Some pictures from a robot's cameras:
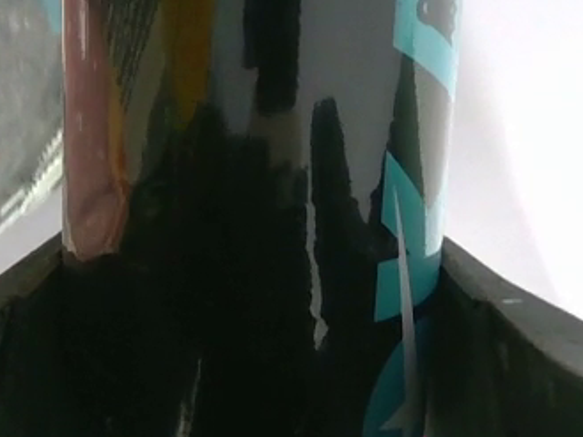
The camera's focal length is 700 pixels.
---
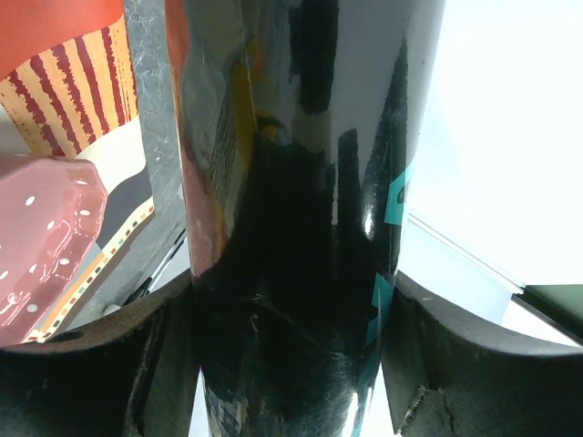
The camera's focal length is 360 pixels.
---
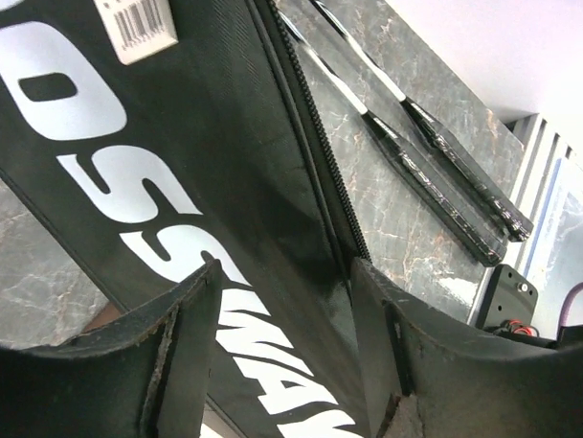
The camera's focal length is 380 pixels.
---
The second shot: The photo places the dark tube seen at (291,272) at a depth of 86 mm.
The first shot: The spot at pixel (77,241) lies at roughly 104 mm from the camera.
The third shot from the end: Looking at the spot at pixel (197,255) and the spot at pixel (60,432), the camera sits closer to the spot at pixel (197,255).
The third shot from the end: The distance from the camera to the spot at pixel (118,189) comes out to 94 mm.
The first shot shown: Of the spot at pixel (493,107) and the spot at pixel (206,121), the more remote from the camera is the spot at pixel (493,107).
